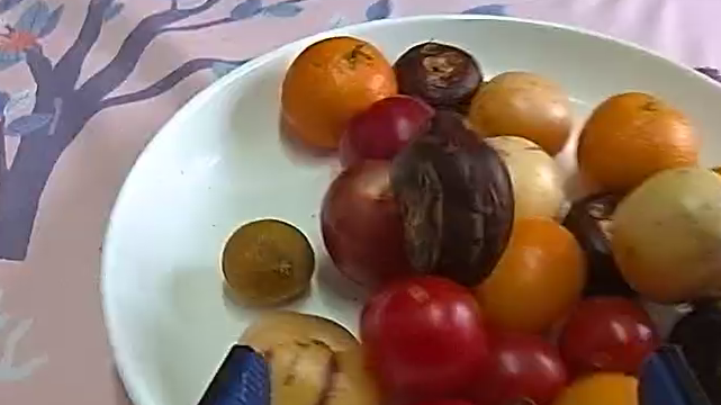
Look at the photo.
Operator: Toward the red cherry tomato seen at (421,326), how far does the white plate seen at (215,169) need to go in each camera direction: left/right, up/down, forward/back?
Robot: 8.0 centimeters to the right, then 3.9 centimeters down, then 8.6 centimeters back.
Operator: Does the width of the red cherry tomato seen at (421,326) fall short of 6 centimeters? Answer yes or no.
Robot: Yes.
